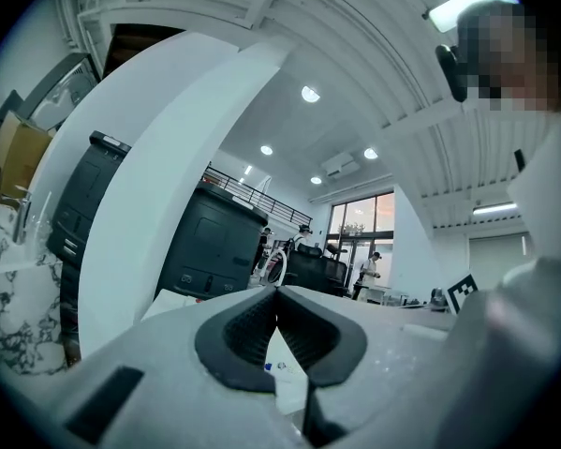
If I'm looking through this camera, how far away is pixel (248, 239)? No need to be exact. 82 cm
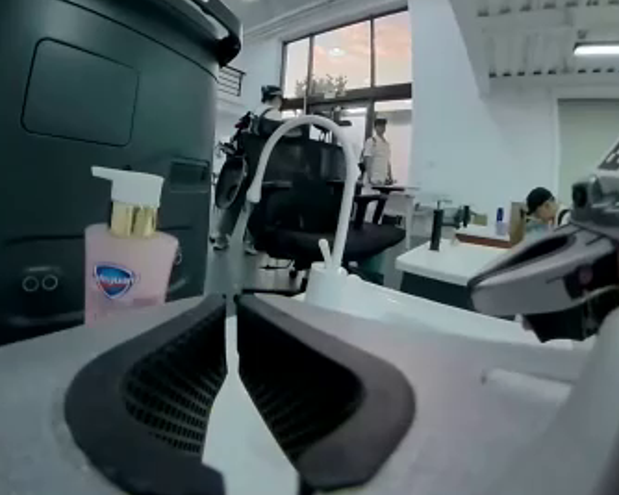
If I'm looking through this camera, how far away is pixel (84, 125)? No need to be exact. 25 cm
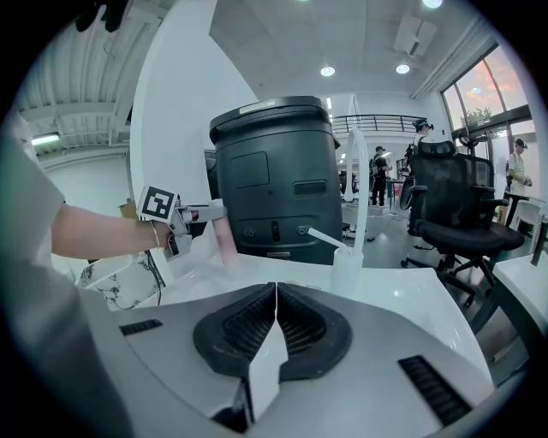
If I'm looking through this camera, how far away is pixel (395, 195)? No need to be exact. 318 cm
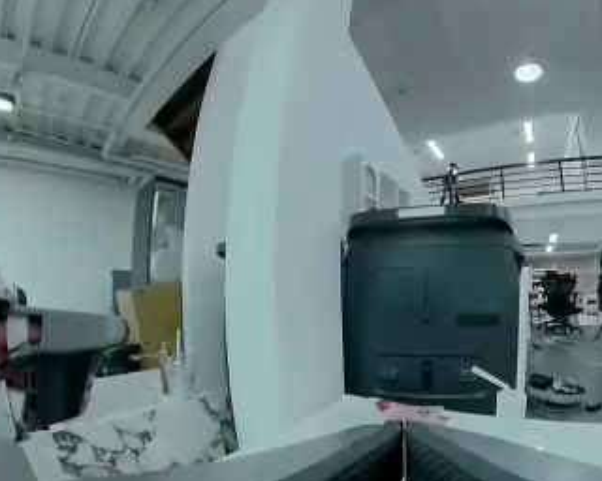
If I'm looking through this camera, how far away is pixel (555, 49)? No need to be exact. 321 cm
